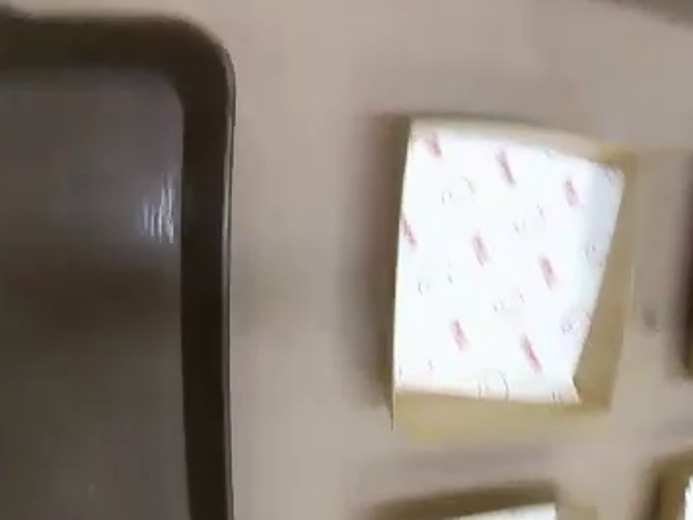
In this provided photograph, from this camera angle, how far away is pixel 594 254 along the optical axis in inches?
15.04

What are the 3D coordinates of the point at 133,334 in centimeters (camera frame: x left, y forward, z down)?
(9.6, 30.6, 3.1)

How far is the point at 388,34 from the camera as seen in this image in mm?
329

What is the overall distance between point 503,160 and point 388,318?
100 mm

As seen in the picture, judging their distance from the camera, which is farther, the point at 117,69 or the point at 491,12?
the point at 491,12

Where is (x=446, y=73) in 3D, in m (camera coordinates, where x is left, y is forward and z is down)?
(-0.048, 0.342, -0.094)

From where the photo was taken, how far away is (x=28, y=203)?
11.20 inches

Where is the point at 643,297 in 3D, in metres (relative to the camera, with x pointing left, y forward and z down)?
(-0.180, 0.403, 0.020)

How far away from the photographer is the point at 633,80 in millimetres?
378

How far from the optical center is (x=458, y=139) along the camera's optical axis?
344mm

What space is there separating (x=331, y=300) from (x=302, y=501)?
0.11 metres

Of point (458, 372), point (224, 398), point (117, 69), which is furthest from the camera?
point (458, 372)

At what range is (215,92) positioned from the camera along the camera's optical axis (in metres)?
0.29

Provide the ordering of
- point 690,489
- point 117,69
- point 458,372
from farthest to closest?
point 690,489
point 458,372
point 117,69

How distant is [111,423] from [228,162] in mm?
129

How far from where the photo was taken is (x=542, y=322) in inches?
14.88

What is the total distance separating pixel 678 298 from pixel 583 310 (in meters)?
0.08

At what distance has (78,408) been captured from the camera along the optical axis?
302 millimetres

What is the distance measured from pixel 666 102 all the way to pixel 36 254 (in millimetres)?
352

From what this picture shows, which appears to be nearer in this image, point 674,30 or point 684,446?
point 674,30

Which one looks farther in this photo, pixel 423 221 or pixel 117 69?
pixel 423 221

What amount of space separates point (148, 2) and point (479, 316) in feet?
0.74

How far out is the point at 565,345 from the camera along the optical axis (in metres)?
0.39
